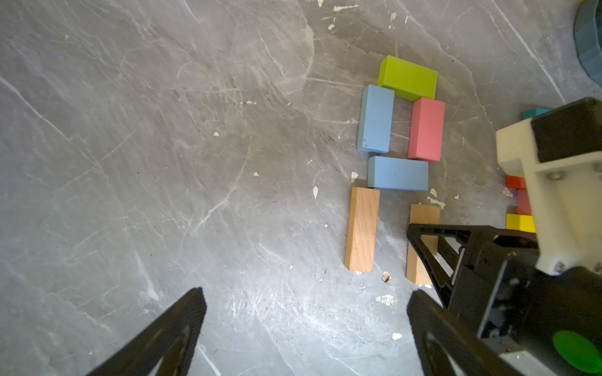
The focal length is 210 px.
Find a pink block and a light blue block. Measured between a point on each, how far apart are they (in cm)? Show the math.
Pink block: at (425, 129), depth ~ 22.0 cm
Light blue block: at (398, 173), depth ~ 21.2 cm
Difference across the image ~ 5.4 cm
Depth difference = 22.0 - 21.2 = 0.8 cm
Straight-line distance = sqrt(difference across the image**2 + depth difference**2) = sqrt(5.4**2 + 0.8**2) = 5.5 cm
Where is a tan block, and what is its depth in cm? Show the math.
Pixel: (361, 229)
Edges: (347, 228), (376, 231)
Span in the image = sqrt((376 - 347)**2 + (231 - 228)**2) = 29 px
Real span ~ 2.8 cm
Distance = focal length * real span / span in the image = 210 * 2.8 / 29 = 20.3 cm
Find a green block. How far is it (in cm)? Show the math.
Pixel: (407, 77)
Edges: (379, 71), (436, 90)
Span in the image = sqrt((436 - 379)**2 + (90 - 71)**2) = 60 px
Real span ~ 6.4 cm
Distance = focal length * real span / span in the image = 210 * 6.4 / 60 = 22.4 cm
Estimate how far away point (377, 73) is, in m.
0.23
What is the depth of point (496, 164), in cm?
25.2
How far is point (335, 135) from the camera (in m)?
0.22
